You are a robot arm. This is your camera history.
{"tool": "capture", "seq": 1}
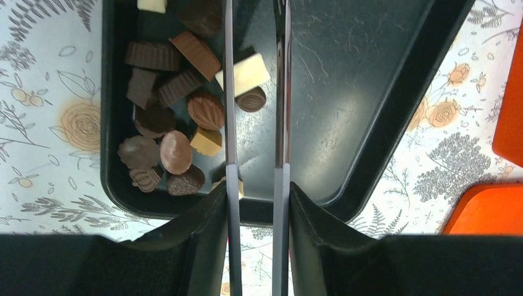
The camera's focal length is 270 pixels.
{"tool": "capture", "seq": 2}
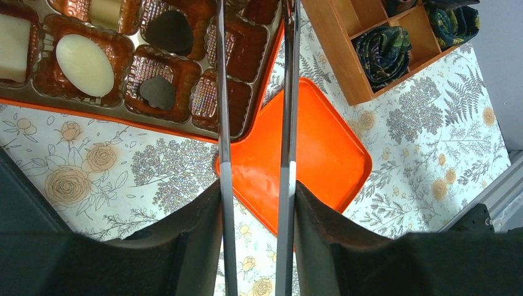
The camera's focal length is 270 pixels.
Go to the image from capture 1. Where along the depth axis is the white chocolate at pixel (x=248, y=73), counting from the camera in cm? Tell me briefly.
The depth is 19.3 cm.
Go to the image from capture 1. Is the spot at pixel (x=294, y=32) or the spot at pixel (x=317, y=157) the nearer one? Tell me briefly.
The closer one is the spot at pixel (x=294, y=32).
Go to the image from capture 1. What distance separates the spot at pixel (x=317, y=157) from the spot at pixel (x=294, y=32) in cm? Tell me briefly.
My estimate is 11.6 cm.
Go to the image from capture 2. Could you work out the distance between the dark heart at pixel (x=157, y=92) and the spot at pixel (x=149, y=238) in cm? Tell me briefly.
My estimate is 14.0 cm.
